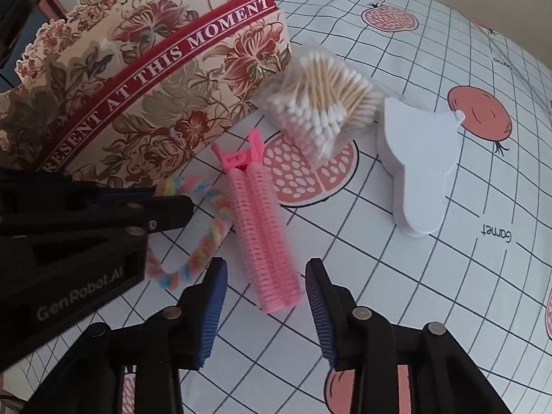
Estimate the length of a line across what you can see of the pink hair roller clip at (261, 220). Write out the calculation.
Real size ≈ 2.4 cm
Edge pixels: (236, 228), (280, 216)
Apparent size = √((280 - 236)² + (228 - 216)²) = 46 px
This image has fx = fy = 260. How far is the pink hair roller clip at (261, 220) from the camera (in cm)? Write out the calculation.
Depth = focal length · real size / apparent size = 260 · 2.4 / 46 = 13.6 cm
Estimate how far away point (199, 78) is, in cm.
13.6
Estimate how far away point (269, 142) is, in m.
0.177
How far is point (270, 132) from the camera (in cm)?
18.0
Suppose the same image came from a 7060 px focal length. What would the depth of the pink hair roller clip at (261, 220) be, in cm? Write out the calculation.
Depth = focal length · real size / apparent size = 7060 · 2.4 / 46 = 368.3 cm
